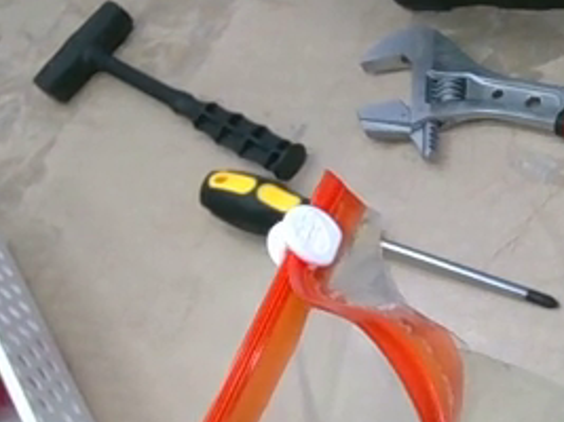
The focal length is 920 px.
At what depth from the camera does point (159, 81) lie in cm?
58.2

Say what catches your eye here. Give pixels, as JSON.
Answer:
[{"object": "zipper", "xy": [237, 387]}]

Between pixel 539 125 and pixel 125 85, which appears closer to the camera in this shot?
pixel 539 125

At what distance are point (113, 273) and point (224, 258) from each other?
6.9cm

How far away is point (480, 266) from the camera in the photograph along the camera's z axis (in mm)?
436

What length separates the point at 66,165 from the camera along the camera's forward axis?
0.595 metres

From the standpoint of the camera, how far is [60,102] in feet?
2.043

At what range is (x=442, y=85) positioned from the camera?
0.487 m

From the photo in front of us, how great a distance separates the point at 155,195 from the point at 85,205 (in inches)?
1.83

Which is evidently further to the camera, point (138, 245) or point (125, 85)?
point (125, 85)

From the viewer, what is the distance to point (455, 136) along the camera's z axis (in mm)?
483

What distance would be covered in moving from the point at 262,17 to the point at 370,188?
161mm

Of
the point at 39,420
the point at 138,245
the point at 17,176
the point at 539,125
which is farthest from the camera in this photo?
the point at 17,176

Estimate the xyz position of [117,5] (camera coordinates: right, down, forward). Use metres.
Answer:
(-0.102, -0.132, 0.625)

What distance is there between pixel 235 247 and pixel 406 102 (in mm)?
122

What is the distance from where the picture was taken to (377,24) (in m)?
0.549

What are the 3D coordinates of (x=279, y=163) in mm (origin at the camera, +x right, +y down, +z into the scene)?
(1, -25, 507)

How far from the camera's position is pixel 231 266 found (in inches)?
19.72
